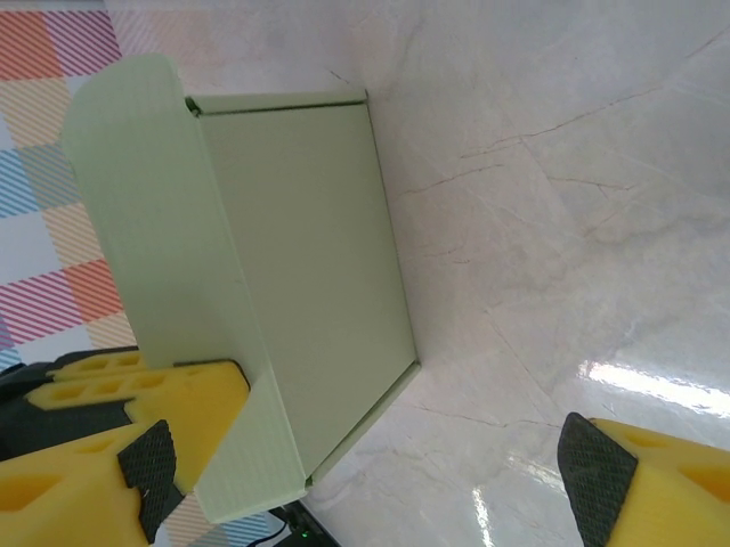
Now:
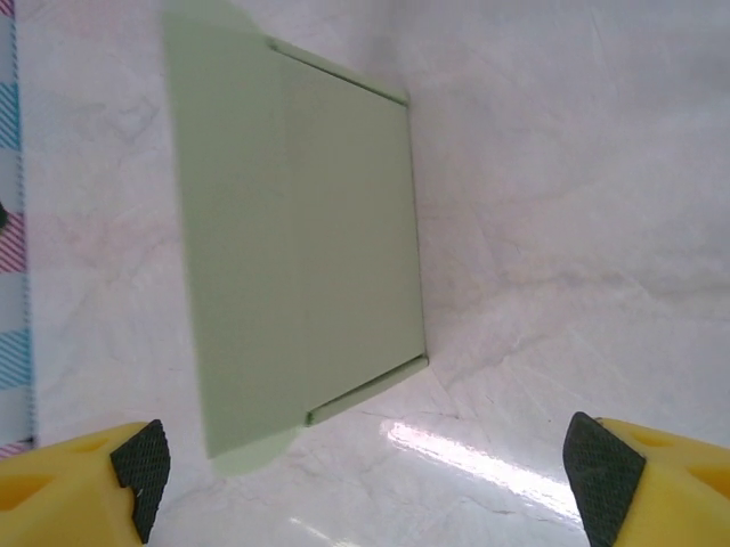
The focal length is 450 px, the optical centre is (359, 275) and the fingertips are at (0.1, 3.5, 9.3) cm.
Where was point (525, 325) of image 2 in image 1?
[636, 303]
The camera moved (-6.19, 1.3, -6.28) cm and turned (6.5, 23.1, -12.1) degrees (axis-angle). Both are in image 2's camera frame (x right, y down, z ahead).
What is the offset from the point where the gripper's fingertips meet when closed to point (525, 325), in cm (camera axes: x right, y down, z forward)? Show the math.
Same point in image 1: (636, 303)
Lens distortion: small
With the camera's turn undone = (636, 303) rotated by (-6.5, -23.1, 12.1) degrees = (415, 381)
Shift in x = 415 - 525 = -110 px
Pixels from centre = 415 - 359 = 56 px
Depth = (focal length * move right - pixels from centre * move ahead) / shift = (450 * (-6.19) - 56 * (-6.28)) / (-110) = (-2785.5 - (-351.68)) / (-110) = -2433.82 / (-110) = 22.1 cm
Right of the camera = (x - centre x) * depth / focal length = (525 - 359) * 22.1 / 450 = 8.2 cm
Down from the camera = (y - centre y) * depth / focal length = (325 - 275) * 22.1 / 450 = 2.5 cm
From the fingertips = (right, down, depth) - fingertips = (8.2, 2.5, 22.1) - (0.1, 3.5, 9.3) = (8.1, -1.0, 12.8) cm
If I closed now, would that point be between the fingertips? no
